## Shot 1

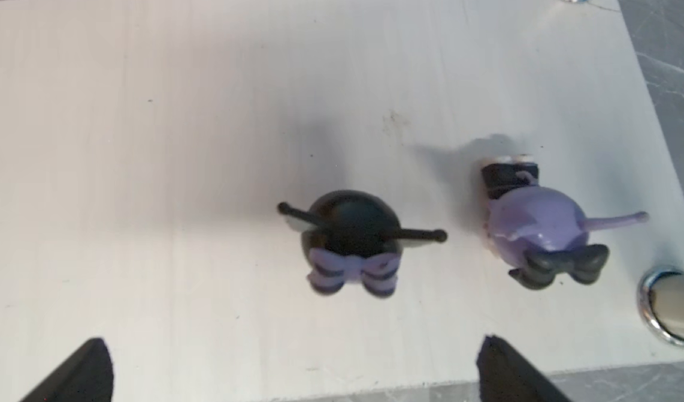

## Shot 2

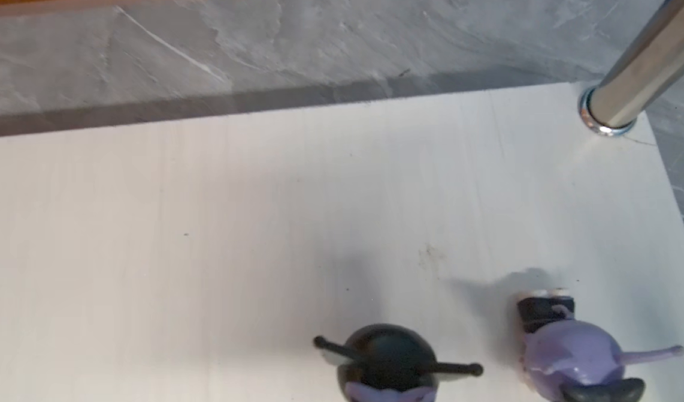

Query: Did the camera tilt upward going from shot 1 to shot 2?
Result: yes
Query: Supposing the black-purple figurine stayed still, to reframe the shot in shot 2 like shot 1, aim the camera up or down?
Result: down
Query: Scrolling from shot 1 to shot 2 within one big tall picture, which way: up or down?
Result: up
